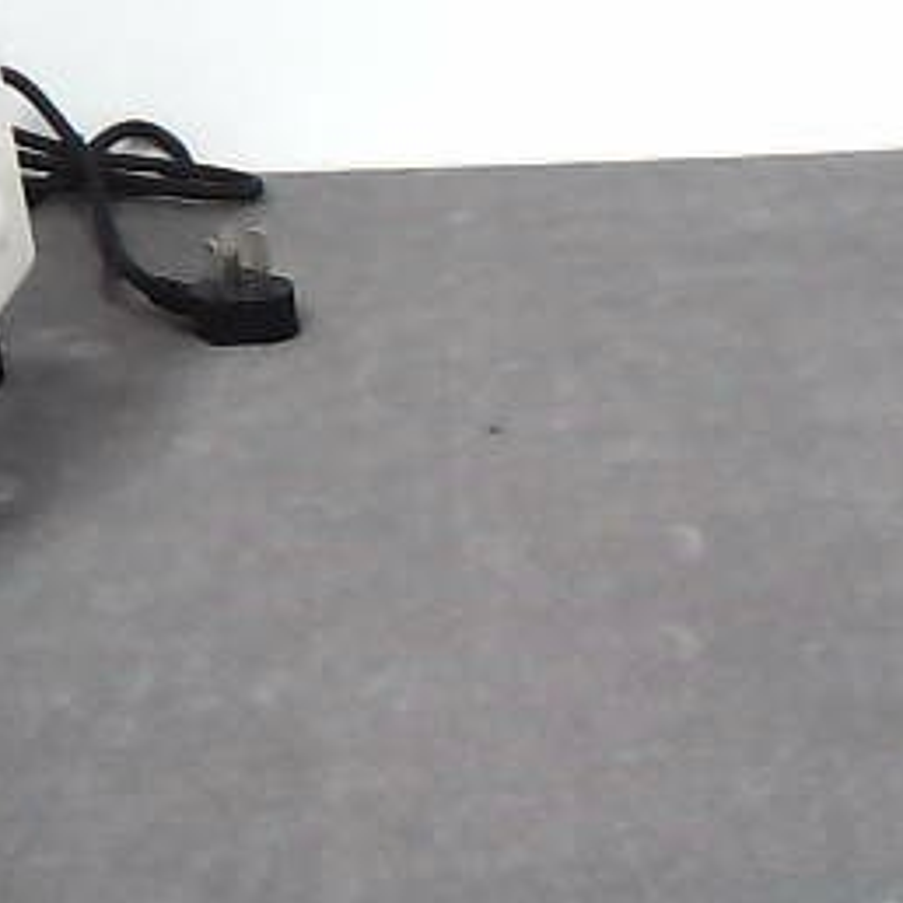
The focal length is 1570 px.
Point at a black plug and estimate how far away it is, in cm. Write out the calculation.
Position in the image: (246, 306)
Edges: (197, 294), (290, 282)
Span in pixels = sqrt((290 - 197)^2 + (294 - 282)^2) = 94 px
Real span ≈ 3.3 cm
Depth = focal length * real span / span in pixels = 1570 * 3.3 / 94 = 55.1 cm
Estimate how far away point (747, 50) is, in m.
0.707
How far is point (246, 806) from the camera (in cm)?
34.2
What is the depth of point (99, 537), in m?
0.443
